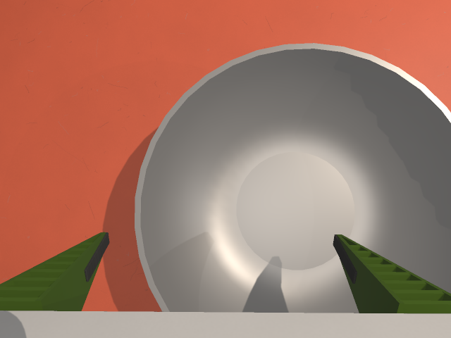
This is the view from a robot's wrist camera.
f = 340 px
As seen in the photo, which lies farther from the camera: the spot at pixel (131, 27) or the spot at pixel (333, 264)?

spot at pixel (131, 27)

As seen in the photo, which lies farther from the camera: the spot at pixel (203, 84) or the spot at pixel (290, 152)?

spot at pixel (290, 152)

Please report the distance between the lens and the bowl near (293, 182). I need it in centimetres. Just the number.

20.3

